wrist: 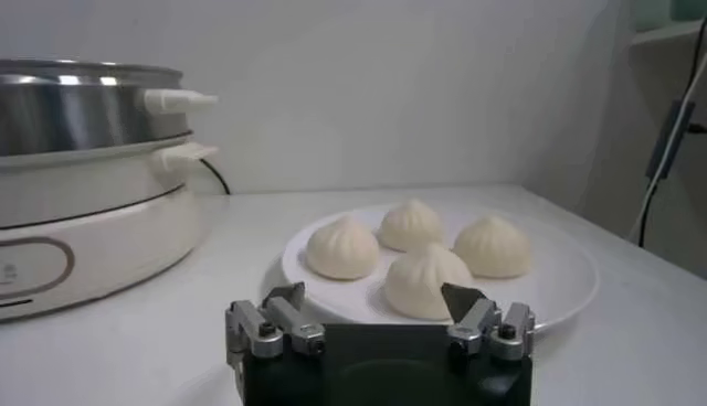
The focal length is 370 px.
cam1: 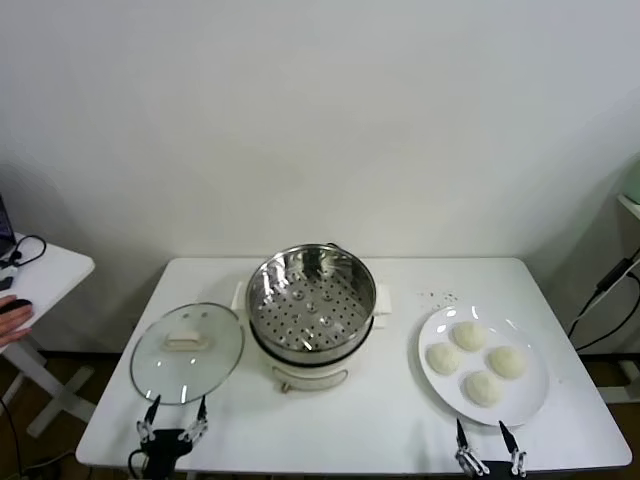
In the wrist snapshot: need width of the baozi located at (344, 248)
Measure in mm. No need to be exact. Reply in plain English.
Width-wise, the baozi located at (344, 248) comes in at 75 mm.
